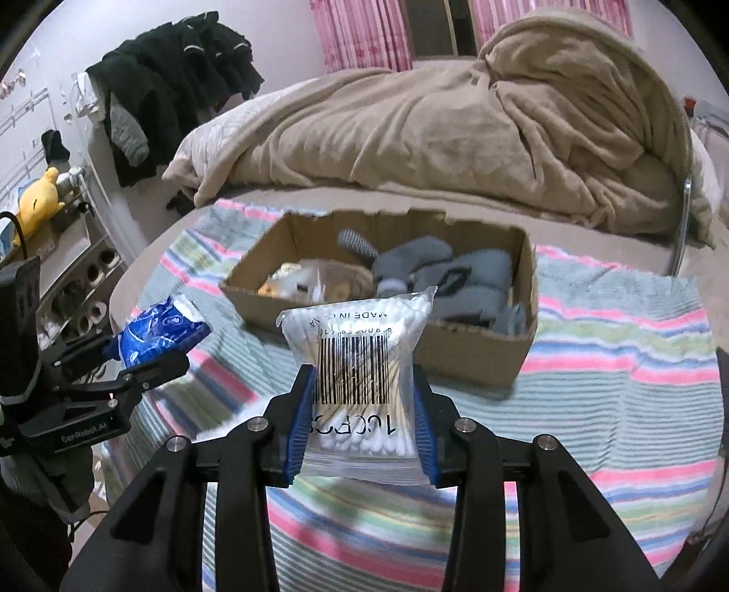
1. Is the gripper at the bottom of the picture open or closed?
It is partly closed, with its jaws holding a clear plastic bag.
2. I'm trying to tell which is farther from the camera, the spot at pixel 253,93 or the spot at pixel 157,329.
The spot at pixel 253,93 sits farther back.
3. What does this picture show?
A black gripper with blue pads holds a clear bag of white sticks in front of an open cardboard box on a bed, while another robot arm on the left holds a shiny blue packet.
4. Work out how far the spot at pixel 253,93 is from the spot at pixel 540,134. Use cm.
Roughly 180.9 centimeters in a straight line.
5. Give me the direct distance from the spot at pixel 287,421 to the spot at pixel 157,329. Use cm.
It's about 15.2 centimeters.
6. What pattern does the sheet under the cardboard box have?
Multicoloured stripes
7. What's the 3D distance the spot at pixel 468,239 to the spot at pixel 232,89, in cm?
It's about 182.8 centimeters.
